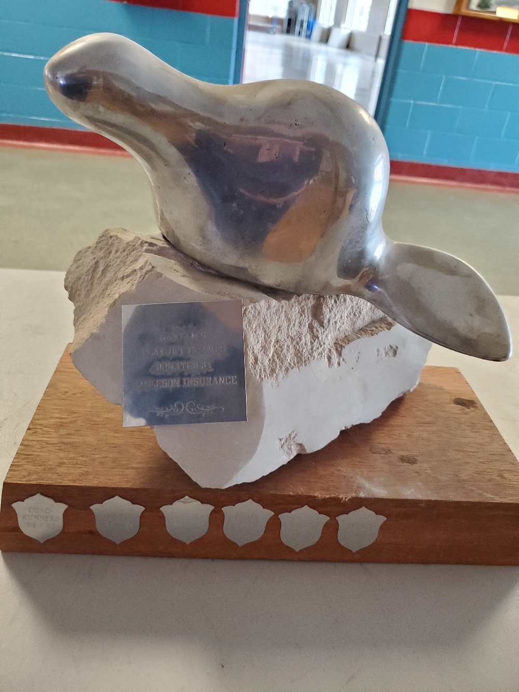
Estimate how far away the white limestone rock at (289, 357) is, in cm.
33.6
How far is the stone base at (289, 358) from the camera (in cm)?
33.6
